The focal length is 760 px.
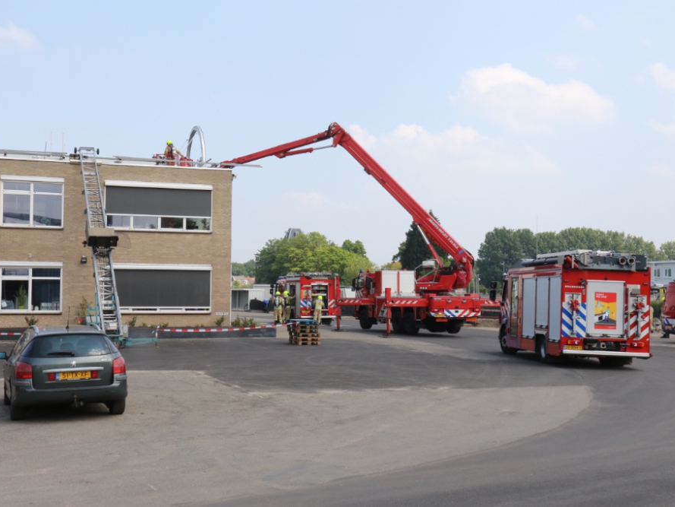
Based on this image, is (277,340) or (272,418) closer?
(272,418)

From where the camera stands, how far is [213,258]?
30945mm

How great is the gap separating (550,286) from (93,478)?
1504 cm

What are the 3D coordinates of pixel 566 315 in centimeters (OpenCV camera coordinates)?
(580, 158, 1947)

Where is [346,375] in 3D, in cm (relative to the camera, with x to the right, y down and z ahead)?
(20, 275, 1710)

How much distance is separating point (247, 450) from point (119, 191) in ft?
73.7

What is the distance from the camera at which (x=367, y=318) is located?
119 ft

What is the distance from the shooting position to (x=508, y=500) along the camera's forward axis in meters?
6.76

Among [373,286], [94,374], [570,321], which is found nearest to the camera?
[94,374]

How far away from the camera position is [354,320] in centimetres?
5107

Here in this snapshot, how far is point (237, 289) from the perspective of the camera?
7780 centimetres

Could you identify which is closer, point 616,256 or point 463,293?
point 616,256

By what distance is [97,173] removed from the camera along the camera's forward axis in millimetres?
28546

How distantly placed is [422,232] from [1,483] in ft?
86.9

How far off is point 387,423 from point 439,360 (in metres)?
10.0

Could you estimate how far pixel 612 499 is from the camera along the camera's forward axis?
6808 millimetres

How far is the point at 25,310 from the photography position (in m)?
28.8

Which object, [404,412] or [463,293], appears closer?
[404,412]

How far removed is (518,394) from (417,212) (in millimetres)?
17873

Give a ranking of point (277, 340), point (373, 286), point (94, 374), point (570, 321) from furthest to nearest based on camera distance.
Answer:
point (373, 286), point (277, 340), point (570, 321), point (94, 374)

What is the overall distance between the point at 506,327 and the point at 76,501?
18.3m

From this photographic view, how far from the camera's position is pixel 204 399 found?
1338 centimetres

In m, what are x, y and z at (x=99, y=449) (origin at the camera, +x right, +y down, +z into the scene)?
(-2.89, 2.38, 9.19)
